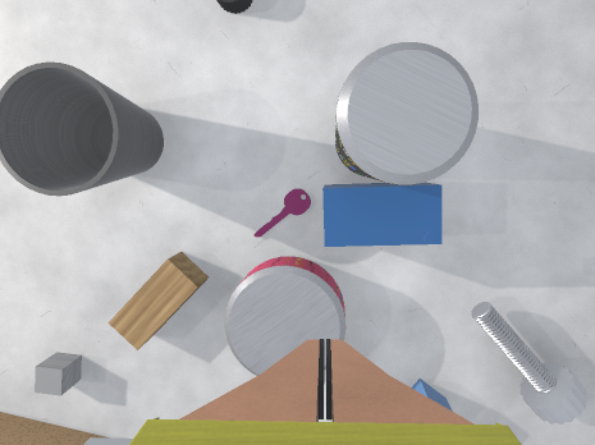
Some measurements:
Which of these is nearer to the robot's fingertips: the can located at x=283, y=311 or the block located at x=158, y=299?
The can
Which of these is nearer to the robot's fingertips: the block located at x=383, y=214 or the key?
The block
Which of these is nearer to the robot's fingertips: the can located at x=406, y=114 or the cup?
The can
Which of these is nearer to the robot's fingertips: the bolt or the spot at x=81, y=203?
The bolt
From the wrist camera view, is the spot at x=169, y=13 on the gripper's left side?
Yes
